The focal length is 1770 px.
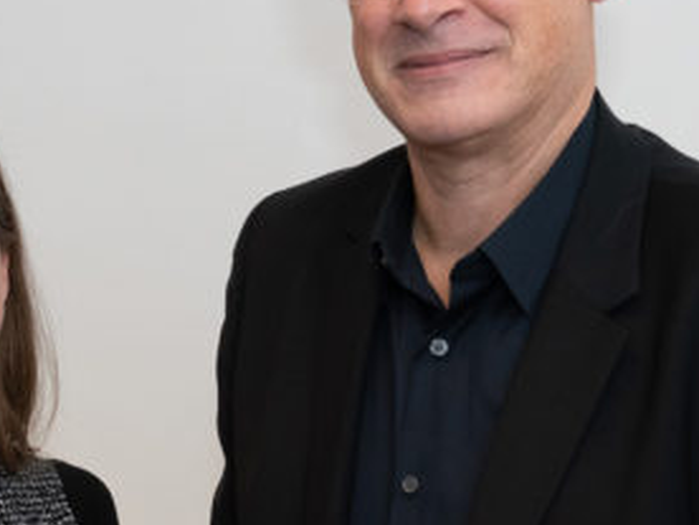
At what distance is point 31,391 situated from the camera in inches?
79.0

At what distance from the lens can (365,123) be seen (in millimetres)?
2739

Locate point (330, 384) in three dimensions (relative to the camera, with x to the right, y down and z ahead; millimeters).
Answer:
(-18, 117, 1694)

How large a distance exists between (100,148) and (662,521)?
1.66 meters

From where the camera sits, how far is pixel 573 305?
1535 millimetres

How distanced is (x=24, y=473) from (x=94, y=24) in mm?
1145

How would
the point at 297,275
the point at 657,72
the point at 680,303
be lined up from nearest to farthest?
the point at 680,303, the point at 297,275, the point at 657,72

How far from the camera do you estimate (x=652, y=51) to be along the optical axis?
253cm

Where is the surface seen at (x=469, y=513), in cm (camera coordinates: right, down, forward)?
(10, 21, 150)

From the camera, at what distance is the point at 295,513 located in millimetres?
1675

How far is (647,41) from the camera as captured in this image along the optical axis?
254 cm

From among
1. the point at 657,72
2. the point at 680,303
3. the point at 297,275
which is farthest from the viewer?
the point at 657,72

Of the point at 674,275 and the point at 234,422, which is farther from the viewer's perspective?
the point at 234,422

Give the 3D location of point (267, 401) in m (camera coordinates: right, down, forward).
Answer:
(-0.08, 0.14, 1.75)

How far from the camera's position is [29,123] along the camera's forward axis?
2.96 metres

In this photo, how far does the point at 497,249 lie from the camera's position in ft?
5.22

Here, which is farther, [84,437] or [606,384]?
[84,437]

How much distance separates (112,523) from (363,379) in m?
0.48

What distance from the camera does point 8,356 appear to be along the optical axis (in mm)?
1987

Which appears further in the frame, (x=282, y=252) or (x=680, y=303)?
(x=282, y=252)

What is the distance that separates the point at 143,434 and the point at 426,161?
1.39 m

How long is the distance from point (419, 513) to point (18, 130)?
159cm

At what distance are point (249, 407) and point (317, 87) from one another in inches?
42.1
